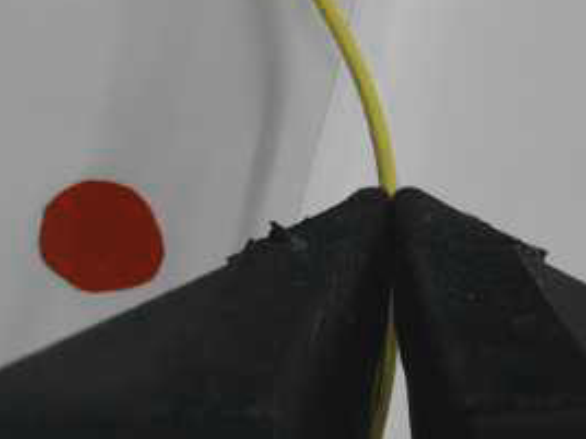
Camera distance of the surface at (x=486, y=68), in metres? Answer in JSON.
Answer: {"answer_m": 0.212}
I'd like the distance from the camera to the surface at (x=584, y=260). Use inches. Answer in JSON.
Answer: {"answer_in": 8.5}
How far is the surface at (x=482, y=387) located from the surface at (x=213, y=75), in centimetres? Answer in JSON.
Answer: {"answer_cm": 11.2}
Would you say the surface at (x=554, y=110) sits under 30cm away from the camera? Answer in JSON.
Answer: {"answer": true}
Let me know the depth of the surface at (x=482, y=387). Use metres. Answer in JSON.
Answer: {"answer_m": 0.086}
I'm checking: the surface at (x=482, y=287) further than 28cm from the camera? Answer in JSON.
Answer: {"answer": false}
